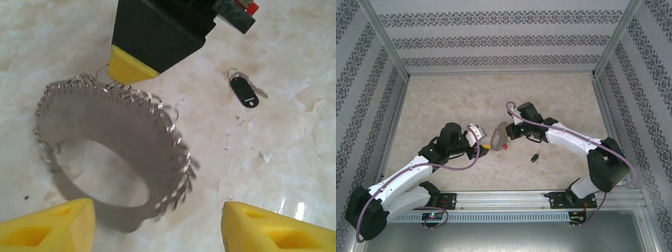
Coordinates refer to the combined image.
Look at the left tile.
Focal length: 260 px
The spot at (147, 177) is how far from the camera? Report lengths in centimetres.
~19.0cm.
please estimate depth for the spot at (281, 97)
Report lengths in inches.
~13.0in.
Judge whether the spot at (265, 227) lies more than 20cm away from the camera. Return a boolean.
False
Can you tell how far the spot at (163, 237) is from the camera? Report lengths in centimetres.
~23.4cm.
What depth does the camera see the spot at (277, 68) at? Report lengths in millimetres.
~357mm.
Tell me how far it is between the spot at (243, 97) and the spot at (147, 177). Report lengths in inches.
~7.3in.
